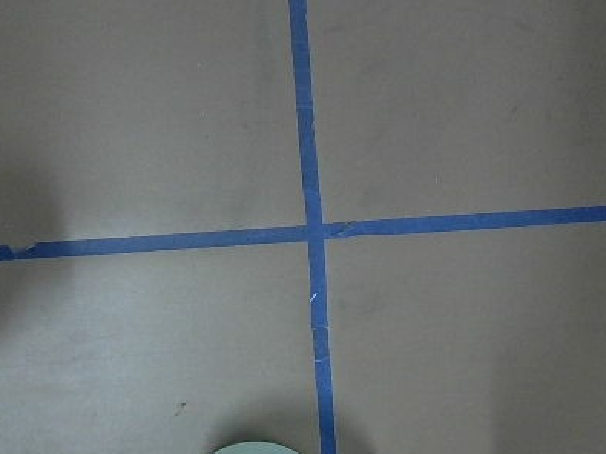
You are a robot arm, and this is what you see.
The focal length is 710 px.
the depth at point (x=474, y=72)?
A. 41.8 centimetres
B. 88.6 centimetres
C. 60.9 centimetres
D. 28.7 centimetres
A. 41.8 centimetres
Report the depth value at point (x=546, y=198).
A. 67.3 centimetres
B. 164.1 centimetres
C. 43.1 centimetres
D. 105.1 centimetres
C. 43.1 centimetres
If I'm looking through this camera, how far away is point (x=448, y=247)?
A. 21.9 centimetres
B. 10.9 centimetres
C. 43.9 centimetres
C. 43.9 centimetres
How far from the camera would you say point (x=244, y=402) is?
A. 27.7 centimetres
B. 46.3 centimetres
B. 46.3 centimetres
